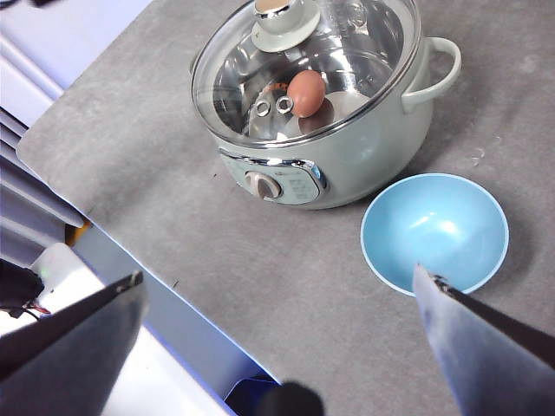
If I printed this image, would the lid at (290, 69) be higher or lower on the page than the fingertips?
Higher
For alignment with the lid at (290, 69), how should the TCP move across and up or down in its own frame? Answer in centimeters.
Right: 1 cm; up: 6 cm
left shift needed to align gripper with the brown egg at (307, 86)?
No
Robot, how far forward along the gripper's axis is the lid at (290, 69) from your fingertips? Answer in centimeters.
39 cm
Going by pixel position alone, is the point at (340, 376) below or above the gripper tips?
Below
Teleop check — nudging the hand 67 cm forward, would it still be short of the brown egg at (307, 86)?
No
